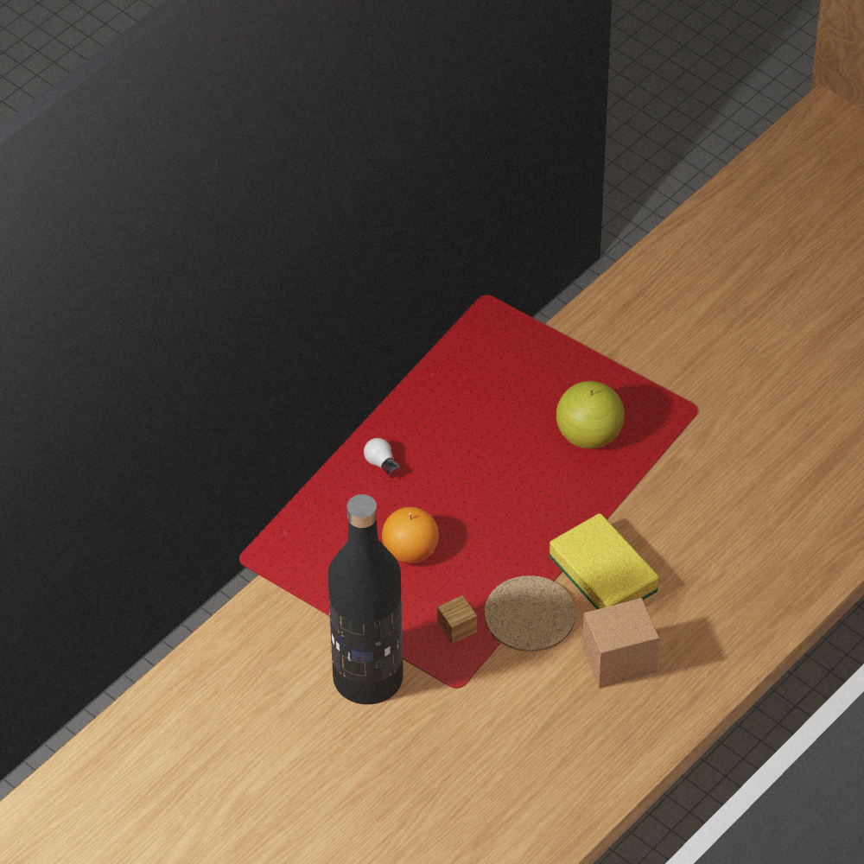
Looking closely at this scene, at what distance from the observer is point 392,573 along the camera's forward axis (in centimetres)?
368.9

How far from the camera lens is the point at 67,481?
4.216 metres

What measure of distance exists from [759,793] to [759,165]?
3.671 ft

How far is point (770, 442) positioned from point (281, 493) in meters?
0.844

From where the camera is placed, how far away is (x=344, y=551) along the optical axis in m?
3.672

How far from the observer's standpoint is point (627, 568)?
3902mm

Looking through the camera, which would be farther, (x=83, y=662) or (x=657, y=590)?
(x=83, y=662)

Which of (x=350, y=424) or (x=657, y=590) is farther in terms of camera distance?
(x=350, y=424)

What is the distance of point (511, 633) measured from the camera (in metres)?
3.878

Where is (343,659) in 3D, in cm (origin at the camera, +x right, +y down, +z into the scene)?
(-9.4, 24.1, 377.8)

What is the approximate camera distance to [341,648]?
376.4cm

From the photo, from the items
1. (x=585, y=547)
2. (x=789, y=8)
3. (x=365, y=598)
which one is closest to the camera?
(x=365, y=598)

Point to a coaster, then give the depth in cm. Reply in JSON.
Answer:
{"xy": [530, 613], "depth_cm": 389.5}

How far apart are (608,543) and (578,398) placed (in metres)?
0.180

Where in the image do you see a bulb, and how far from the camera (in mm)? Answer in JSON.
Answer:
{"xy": [381, 456], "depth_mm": 4006}

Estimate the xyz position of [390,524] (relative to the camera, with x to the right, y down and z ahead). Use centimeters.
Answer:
(-4.5, 10.1, 391.4)

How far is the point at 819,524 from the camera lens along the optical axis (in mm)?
3976

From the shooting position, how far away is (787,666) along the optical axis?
3877mm

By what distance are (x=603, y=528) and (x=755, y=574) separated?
0.175 m
